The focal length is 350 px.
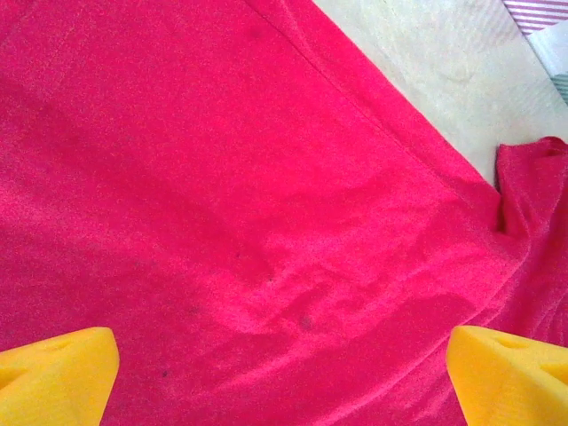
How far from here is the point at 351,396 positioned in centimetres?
23.9

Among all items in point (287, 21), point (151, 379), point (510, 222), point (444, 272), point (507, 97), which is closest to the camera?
point (151, 379)

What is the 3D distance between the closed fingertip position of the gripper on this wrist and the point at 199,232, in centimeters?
10.5

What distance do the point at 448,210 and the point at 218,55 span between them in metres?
0.236

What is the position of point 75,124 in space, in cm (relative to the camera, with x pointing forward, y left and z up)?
(15.4, 9.1, 4.0)

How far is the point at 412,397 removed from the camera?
0.932ft

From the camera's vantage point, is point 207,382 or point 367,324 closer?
point 207,382

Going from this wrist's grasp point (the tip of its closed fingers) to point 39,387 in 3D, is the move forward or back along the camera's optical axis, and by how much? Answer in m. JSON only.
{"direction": "back", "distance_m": 0.028}

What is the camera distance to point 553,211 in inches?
16.24

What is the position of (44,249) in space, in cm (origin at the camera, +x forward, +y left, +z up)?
(14.6, 9.9, -1.5)

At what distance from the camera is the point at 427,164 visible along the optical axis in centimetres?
29.7

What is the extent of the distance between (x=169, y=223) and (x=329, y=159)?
0.384 feet

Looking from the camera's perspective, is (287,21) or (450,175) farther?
(450,175)

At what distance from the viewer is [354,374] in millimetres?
242

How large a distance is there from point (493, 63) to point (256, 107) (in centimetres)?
32.3

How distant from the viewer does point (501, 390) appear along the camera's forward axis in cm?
7.2

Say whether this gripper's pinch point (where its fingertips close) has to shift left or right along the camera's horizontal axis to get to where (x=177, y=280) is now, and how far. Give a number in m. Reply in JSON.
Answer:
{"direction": "left", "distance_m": 0.052}

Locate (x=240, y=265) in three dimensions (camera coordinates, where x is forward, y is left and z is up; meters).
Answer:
(0.197, 0.022, -0.029)

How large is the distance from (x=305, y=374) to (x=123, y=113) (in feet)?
0.604

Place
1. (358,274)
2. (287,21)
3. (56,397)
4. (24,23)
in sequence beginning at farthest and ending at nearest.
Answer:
1. (358,274)
2. (287,21)
3. (24,23)
4. (56,397)

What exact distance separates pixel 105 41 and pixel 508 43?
44.3 centimetres

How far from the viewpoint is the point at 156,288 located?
6.76 inches

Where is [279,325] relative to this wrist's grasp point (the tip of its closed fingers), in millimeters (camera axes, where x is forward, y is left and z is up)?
(118, 1, -32)

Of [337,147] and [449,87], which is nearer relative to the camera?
[337,147]

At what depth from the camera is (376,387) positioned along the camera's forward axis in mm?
253

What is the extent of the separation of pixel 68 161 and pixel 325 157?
15.0 centimetres

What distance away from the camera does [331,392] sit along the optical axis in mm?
229
